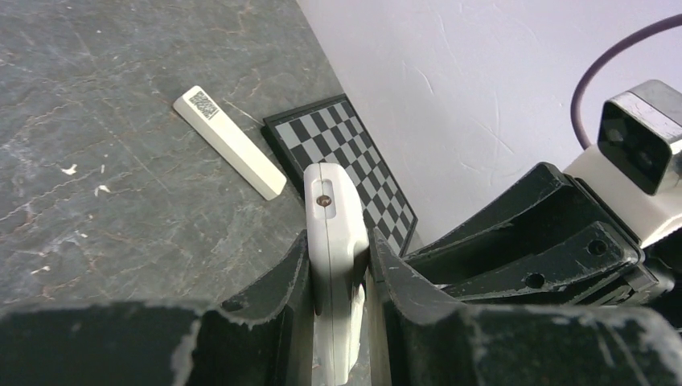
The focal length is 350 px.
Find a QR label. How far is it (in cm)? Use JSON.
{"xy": [199, 100], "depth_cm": 36.8}
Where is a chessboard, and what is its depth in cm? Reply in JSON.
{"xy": [314, 134], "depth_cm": 54.4}
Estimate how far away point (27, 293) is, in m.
0.211
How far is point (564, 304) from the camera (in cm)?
18.4
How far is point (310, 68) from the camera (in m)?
0.681
